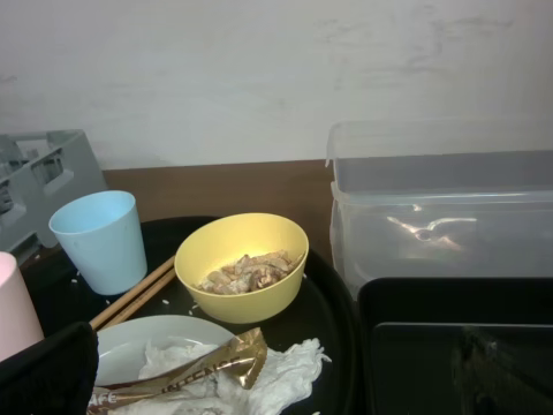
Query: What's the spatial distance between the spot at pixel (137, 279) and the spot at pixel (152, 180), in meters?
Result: My estimate is 0.275 m.
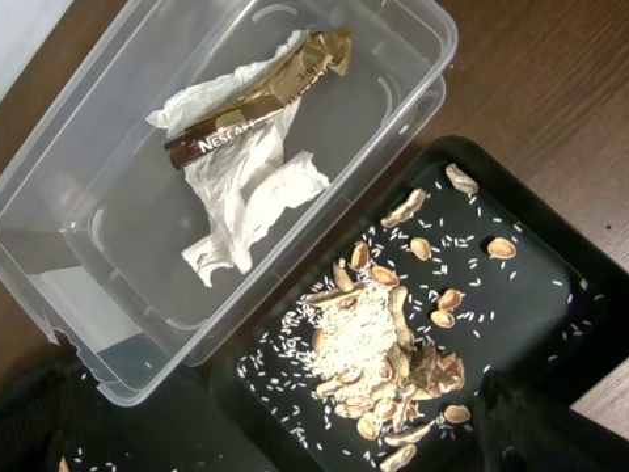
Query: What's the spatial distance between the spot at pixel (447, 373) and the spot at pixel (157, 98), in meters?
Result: My estimate is 0.328 m.
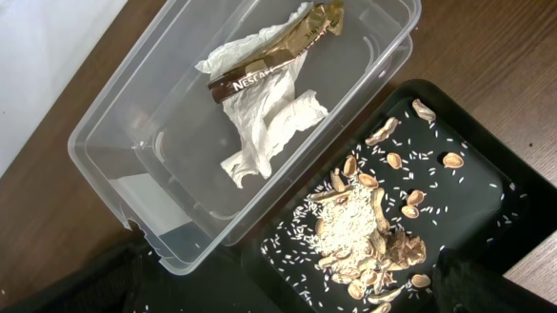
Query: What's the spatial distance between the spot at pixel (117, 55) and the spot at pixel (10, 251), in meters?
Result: My estimate is 0.340 m.
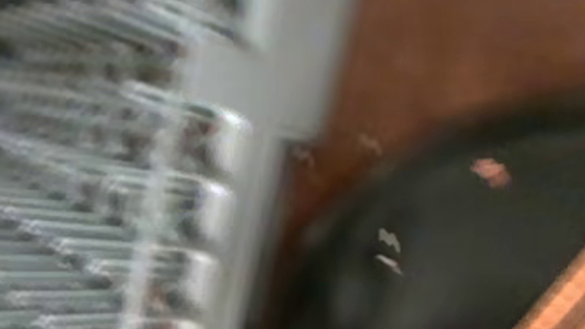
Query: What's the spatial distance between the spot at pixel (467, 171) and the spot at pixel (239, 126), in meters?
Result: My estimate is 0.123 m.
